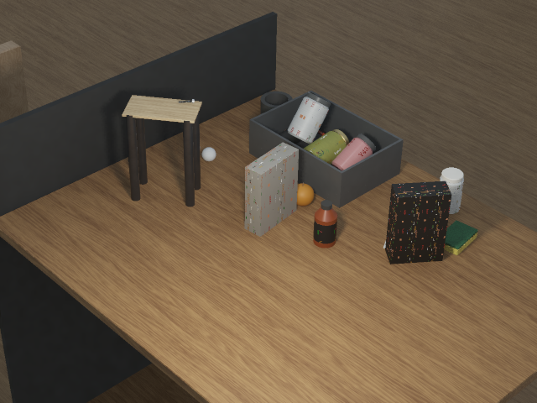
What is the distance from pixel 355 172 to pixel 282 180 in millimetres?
238

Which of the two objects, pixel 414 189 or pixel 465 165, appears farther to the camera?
pixel 465 165

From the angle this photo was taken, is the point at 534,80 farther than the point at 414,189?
Yes

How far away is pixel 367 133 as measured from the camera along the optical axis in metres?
3.320

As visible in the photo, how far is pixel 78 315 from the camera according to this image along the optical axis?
11.539 ft

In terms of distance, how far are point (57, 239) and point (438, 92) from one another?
9.522 feet

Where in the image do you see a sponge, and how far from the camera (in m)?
(459, 237), 3.007 m

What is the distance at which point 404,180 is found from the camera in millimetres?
3266

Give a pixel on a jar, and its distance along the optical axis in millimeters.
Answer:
(354, 152), 3204 millimeters

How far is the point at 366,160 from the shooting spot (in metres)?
3.139

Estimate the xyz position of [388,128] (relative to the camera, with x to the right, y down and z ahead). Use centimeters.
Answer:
(56.5, -34.4, 519.1)

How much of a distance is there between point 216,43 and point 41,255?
894 millimetres

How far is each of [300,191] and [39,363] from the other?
3.427 ft

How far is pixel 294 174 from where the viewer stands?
3048 millimetres

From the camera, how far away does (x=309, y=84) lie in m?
5.510

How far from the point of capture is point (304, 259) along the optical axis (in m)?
2.962

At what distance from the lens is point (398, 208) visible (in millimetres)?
2842

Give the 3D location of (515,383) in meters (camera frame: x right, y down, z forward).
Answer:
(0.580, 0.426, 2.599)

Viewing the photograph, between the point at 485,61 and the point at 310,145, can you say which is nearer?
the point at 310,145
